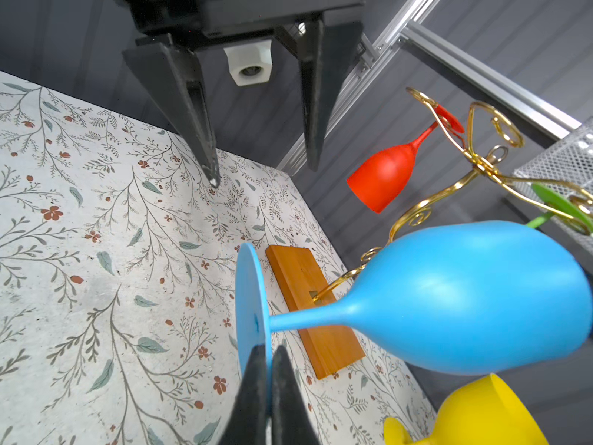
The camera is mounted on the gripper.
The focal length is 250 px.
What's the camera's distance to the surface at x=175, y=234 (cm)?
The surface at x=175, y=234 sits about 35 cm away.
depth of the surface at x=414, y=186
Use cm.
Approximately 63 cm.
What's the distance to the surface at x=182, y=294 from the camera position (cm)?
Roughly 30 cm from the viewpoint.
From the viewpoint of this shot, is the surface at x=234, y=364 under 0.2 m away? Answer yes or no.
no
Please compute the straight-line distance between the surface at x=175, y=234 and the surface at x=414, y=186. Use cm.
About 54 cm apart.
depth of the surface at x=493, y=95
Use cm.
It's 53 cm away.
